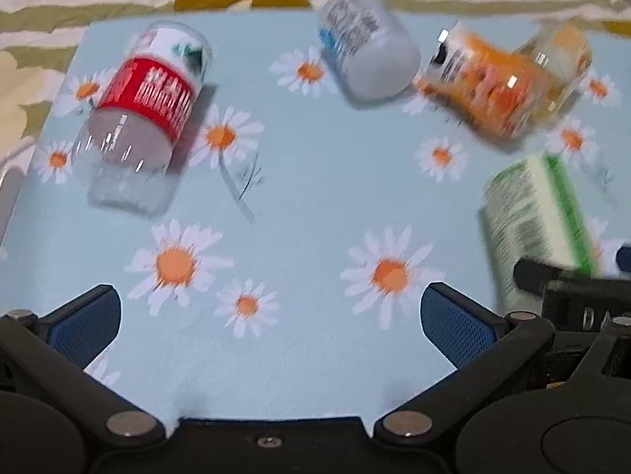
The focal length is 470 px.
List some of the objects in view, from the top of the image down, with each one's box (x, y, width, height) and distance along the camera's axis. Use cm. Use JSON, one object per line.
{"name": "white plastic bottle", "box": [73, 21, 139, 191], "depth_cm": 29.3}
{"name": "orange snack package", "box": [421, 23, 129, 116], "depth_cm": 30.0}
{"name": "clear bottle red label", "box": [97, 55, 98, 90], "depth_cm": 29.4}
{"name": "green and white package", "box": [485, 154, 111, 159], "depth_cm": 23.1}

